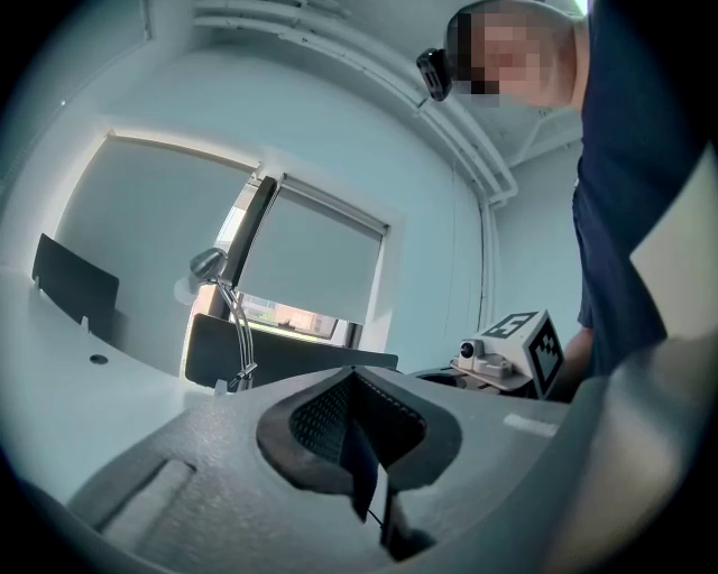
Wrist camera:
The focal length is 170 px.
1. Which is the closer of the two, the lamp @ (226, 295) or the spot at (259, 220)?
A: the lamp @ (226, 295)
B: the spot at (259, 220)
A
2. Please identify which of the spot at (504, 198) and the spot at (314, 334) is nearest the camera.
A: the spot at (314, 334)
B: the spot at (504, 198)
A
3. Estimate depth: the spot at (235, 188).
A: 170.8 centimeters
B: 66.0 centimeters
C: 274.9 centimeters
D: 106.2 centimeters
B
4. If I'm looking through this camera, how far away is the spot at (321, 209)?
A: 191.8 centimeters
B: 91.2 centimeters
B
